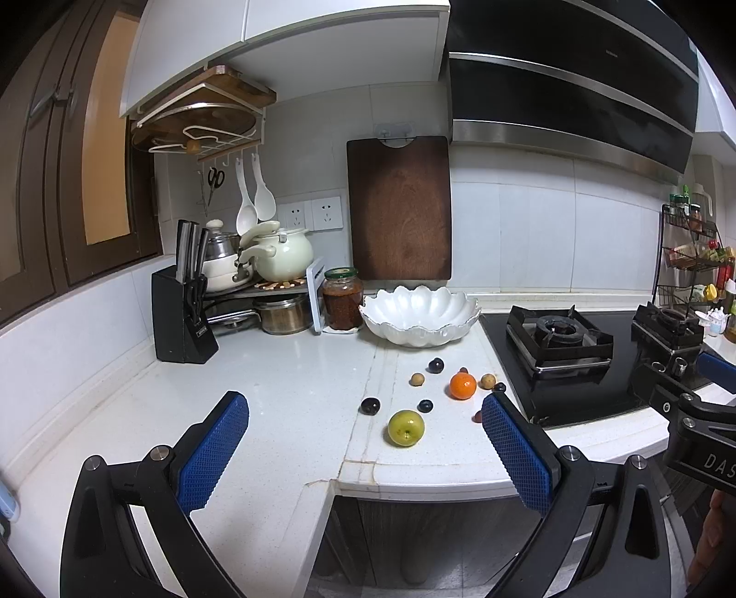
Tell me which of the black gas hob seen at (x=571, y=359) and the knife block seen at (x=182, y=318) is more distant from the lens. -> The knife block is deeper.
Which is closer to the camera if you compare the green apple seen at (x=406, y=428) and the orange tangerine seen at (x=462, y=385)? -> The green apple, it seems.
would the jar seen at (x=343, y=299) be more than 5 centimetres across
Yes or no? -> Yes
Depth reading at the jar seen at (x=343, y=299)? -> Looks like 67.0 centimetres.
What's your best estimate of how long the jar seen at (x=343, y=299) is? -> close to 15.7 centimetres
